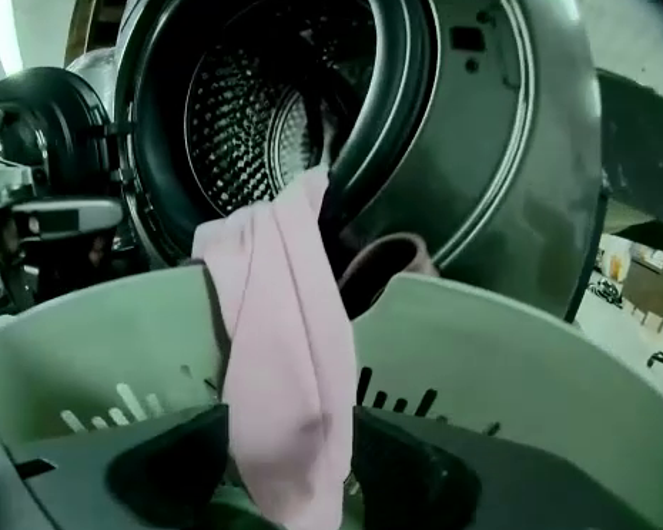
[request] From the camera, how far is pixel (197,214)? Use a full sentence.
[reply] Pixel (197,214) has a depth from the camera of 28.4 cm.
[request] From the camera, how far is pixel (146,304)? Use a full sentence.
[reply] Pixel (146,304) has a depth from the camera of 8.8 cm.
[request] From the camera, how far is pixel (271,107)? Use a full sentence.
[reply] Pixel (271,107) has a depth from the camera of 55.3 cm.
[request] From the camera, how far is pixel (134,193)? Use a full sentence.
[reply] Pixel (134,193) has a depth from the camera of 25.7 cm.
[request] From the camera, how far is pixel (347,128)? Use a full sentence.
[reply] Pixel (347,128) has a depth from the camera of 55.4 cm.
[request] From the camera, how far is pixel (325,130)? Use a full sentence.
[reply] Pixel (325,130) has a depth from the camera of 53.4 cm.
